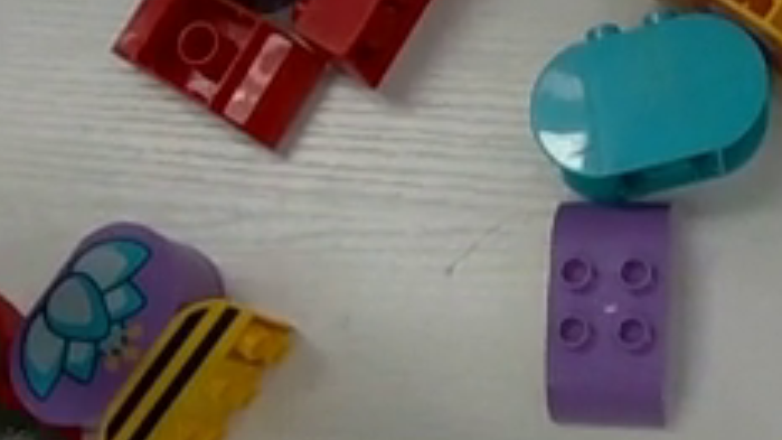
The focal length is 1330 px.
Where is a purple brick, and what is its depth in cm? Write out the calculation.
Pixel: (609, 277)
Edges: (609, 206), (609, 424)
Apparent size = 424 - 206 = 218 px
Real size ~ 5.9 cm
Distance from the camera = focal length * real size / apparent size = 1330 * 5.9 / 218 = 36.0 cm
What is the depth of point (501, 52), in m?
0.392
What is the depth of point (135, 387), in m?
0.370
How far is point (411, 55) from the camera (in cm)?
39.9
